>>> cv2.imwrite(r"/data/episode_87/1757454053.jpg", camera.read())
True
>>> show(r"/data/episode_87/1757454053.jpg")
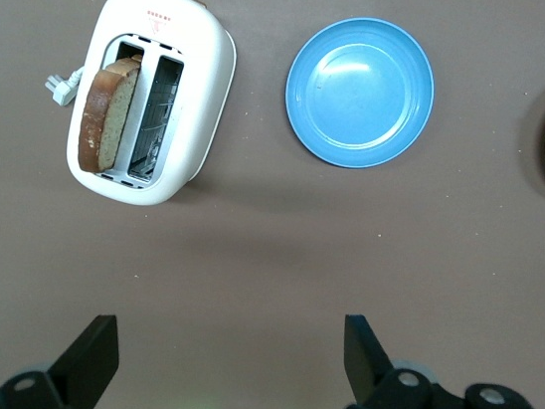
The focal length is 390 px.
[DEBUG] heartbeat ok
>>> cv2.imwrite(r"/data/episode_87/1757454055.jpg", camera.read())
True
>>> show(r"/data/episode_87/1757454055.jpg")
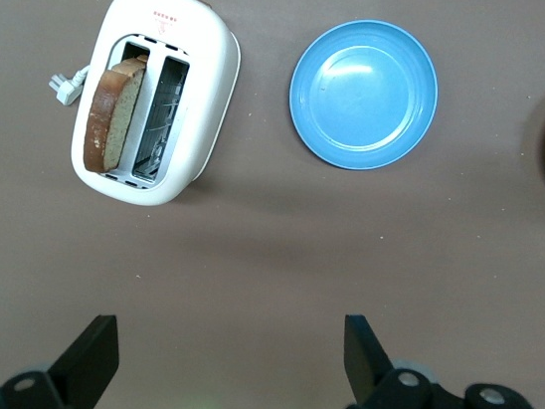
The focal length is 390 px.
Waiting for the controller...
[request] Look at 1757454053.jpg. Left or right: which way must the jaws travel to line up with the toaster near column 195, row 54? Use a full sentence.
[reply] The lateral correction needed for the toaster near column 195, row 54 is to the left.
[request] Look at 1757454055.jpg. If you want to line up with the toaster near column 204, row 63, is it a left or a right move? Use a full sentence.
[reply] Measured against the claw, the toaster near column 204, row 63 lies left.
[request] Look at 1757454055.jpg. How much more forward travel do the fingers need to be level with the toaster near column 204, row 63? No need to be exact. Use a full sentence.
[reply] The along-axis distance from the fingertips to the toaster near column 204, row 63 works out to 23 centimetres.
